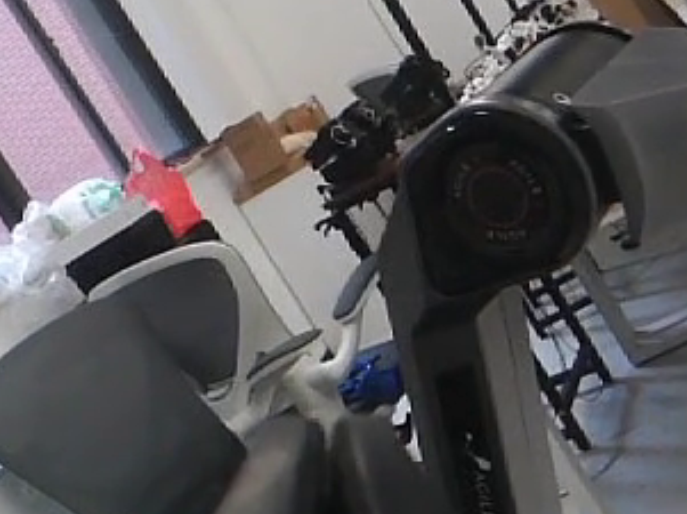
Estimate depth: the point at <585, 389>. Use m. Looks like 3.09 meters.
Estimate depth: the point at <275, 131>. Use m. Looks like 4.92 meters.
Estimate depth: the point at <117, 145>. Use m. Looks like 4.46 meters.
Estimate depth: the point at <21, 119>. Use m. Looks like 3.99 meters.
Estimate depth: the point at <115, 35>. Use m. Looks like 4.96 meters.
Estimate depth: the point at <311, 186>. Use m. Looks like 4.64 meters.
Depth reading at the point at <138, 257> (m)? I'd estimate 3.28 meters.
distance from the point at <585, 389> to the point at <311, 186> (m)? roughly 1.85 meters
